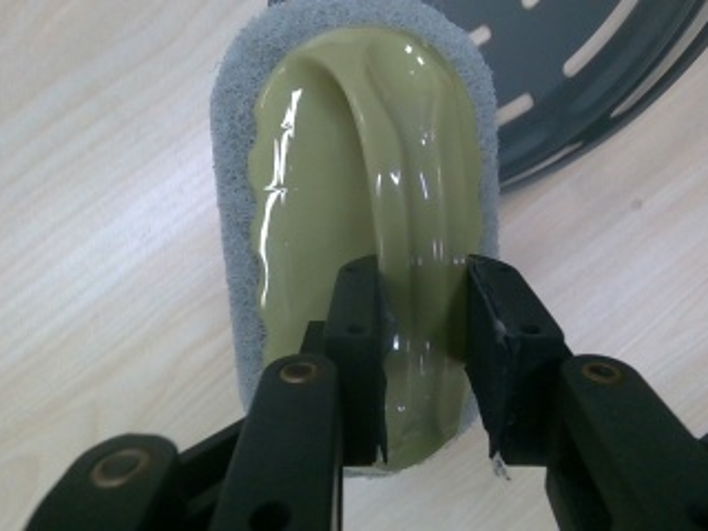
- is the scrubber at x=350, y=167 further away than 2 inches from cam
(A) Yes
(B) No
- (A)
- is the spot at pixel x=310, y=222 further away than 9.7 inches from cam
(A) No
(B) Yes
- (A)
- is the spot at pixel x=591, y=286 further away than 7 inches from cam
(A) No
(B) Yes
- (B)
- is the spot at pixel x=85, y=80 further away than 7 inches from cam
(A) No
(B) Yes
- (B)
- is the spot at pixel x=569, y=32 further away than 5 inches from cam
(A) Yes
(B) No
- (A)
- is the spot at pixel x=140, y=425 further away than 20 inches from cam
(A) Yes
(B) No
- (B)
